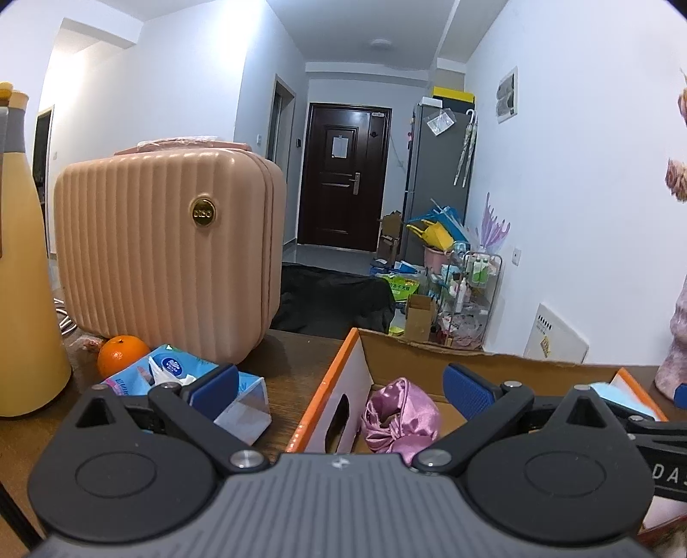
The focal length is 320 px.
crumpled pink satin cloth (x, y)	x=402, y=423
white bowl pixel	not in the image
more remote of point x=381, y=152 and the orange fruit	point x=381, y=152
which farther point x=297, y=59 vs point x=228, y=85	point x=297, y=59
